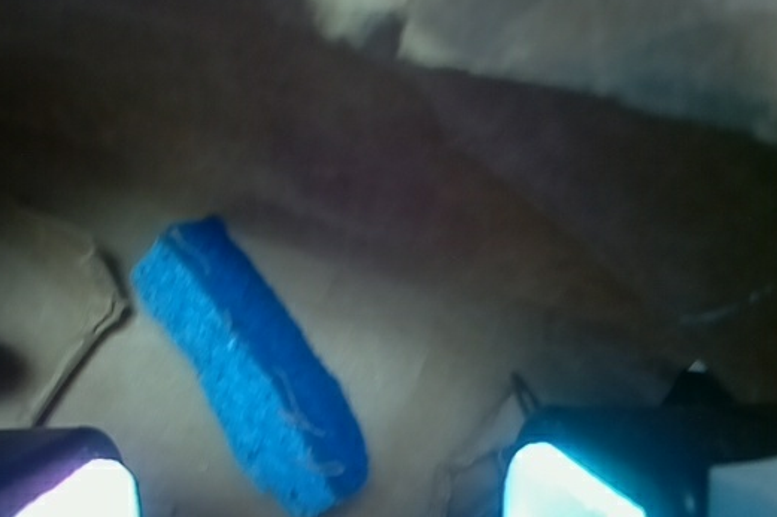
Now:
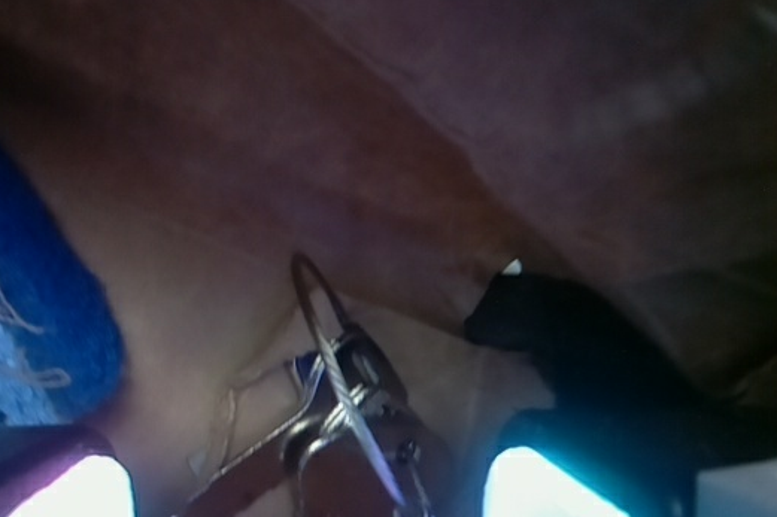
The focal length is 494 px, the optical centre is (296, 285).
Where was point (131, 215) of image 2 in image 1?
[362, 328]
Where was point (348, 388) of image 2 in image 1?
hidden
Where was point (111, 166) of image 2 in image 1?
[345, 290]
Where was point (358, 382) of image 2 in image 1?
hidden
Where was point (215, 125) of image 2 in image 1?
[426, 254]
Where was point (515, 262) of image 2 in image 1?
[697, 362]
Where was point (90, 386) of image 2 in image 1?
[356, 474]
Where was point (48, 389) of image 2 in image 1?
[328, 477]
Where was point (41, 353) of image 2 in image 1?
[323, 450]
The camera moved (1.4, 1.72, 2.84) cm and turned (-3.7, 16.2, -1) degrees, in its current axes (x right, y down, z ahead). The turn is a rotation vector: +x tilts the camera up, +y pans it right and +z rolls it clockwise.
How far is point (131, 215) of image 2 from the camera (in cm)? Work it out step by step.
In image 1: (362, 328)
Lens distortion: small
With the camera's turn undone = (362, 328) rotated by (3.7, -16.2, 1) degrees = (221, 296)
Shift in x = 221 - 131 = 90 px
Pixels from centre = 221 - 296 = -75 px
Depth = (focal length · move right - pixels from centre · move ahead) / shift = (494 · 1.4 - (-75) · 2.84) / 90 = (691.6 - (-213)) / 90 = 904.6 / 90 = 10.1 cm
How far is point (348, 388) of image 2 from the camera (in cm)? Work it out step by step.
In image 1: hidden, so can't triangulate
Estimated depth ≈ 10.4 cm
